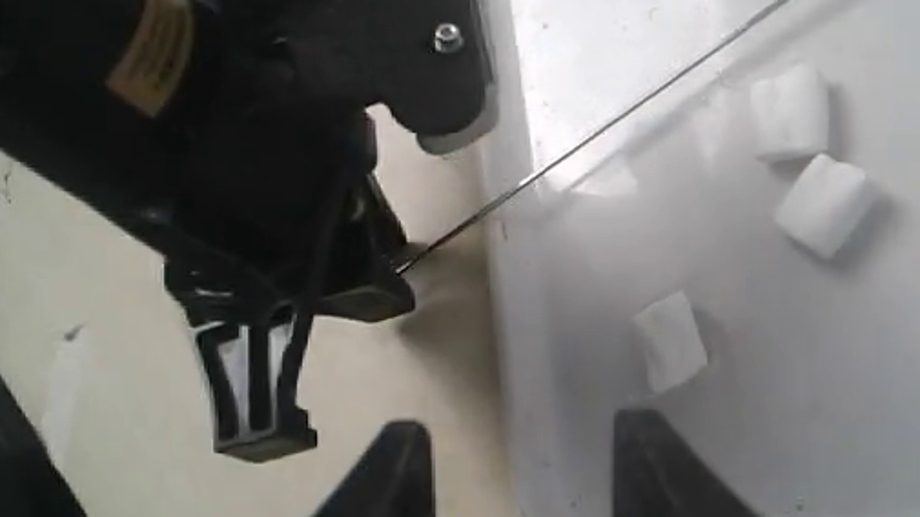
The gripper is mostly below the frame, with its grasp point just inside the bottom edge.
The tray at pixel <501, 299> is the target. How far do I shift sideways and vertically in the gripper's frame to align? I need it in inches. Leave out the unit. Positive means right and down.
[-0.1, 2.2]
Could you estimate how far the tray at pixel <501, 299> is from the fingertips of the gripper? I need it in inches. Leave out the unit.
7.8
